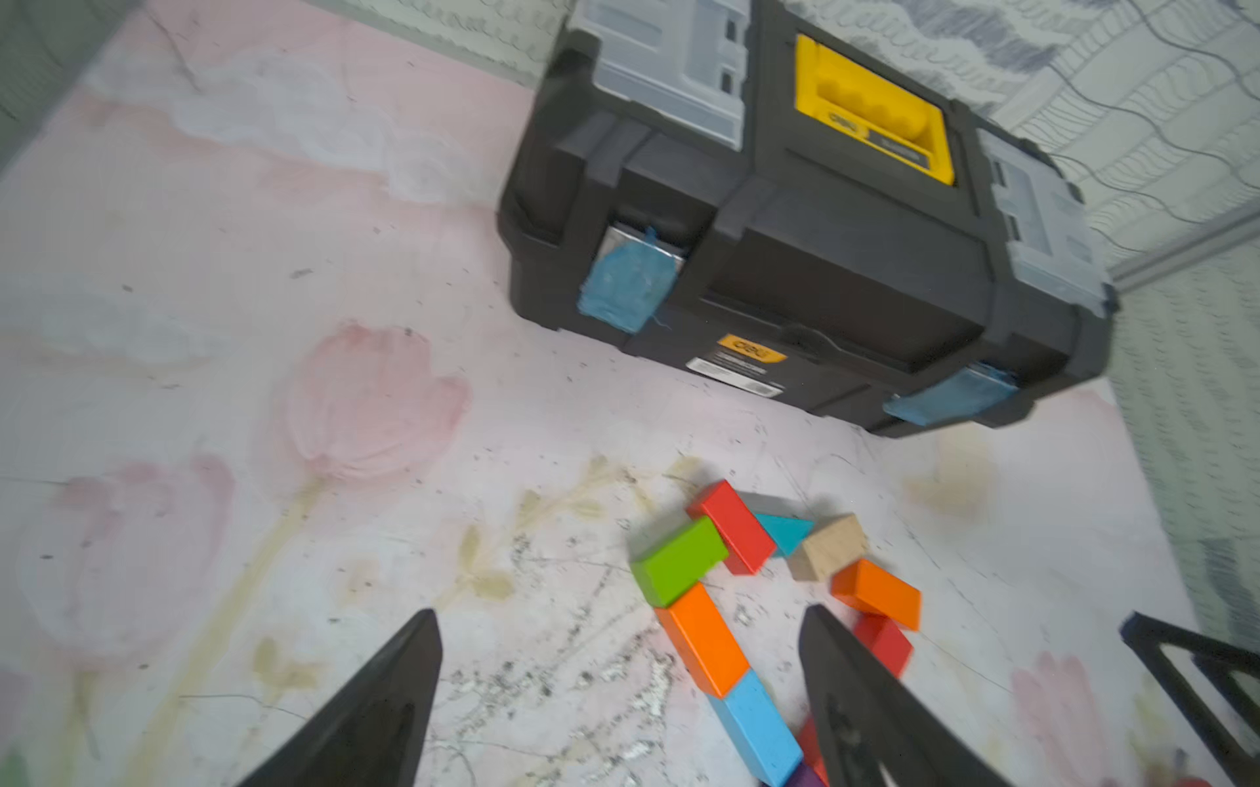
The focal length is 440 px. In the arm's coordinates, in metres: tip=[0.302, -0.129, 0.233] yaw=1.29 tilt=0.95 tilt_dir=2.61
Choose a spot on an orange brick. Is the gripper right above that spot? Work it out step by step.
Orange brick: pixel (702, 637)
Where the gripper would land: (510, 614)
Offset right in the picture ~ 0.119 m
Offset up in the picture ~ -0.013 m
Picture right, in the arm's axes = (cos(yaw), sin(yaw)) = (cos(1.29), sin(1.29)) = (0.277, 0.961)
Picture up, in the arm's axes = (-sin(yaw), cos(yaw)) = (-0.961, 0.277)
Move = offset right * picture right + offset up * picture up = 0.119 * (0.277, 0.961) + (-0.013) * (-0.961, 0.277) = (0.045, 0.111) m
New position = tip + move = (0.302, -0.129) + (0.045, 0.111) = (0.347, -0.018) m
Length of the move = sqrt(0.045**2 + 0.111**2) = 0.120 m
Lined up (within 0.02 m)? 0.120 >= 0.02, so no
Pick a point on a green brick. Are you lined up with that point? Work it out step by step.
Green brick: pixel (689, 553)
Where the gripper would land: (510, 614)
Offset right in the picture ~ 0.113 m
Offset up in the picture ~ 0.035 m
Picture right, in the arm's axes = (cos(yaw), sin(yaw)) = (cos(1.29), sin(1.29)) = (0.277, 0.961)
Picture up, in the arm's axes = (-sin(yaw), cos(yaw)) = (-0.961, 0.277)
Move = offset right * picture right + offset up * picture up = 0.113 * (0.277, 0.961) + 0.035 * (-0.961, 0.277) = (-0.002, 0.118) m
New position = tip + move = (0.302, -0.129) + (-0.002, 0.118) = (0.300, -0.011) m
Length of the move = sqrt((-0.002)**2 + 0.118**2) = 0.118 m
Lined up (within 0.02 m)? 0.118 >= 0.02, so no
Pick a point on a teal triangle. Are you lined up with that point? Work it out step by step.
Teal triangle: pixel (785, 528)
Where the gripper would land: (510, 614)
Offset right in the picture ~ 0.193 m
Offset up in the picture ~ 0.053 m
Picture right, in the arm's axes = (cos(yaw), sin(yaw)) = (cos(1.29), sin(1.29)) = (0.277, 0.961)
Picture up, in the arm's axes = (-sin(yaw), cos(yaw)) = (-0.961, 0.277)
Move = offset right * picture right + offset up * picture up = 0.193 * (0.277, 0.961) + 0.053 * (-0.961, 0.277) = (0.003, 0.200) m
New position = tip + move = (0.302, -0.129) + (0.003, 0.200) = (0.305, 0.071) m
Length of the move = sqrt(0.003**2 + 0.200**2) = 0.200 m
Lined up (within 0.02 m)? 0.200 >= 0.02, so no
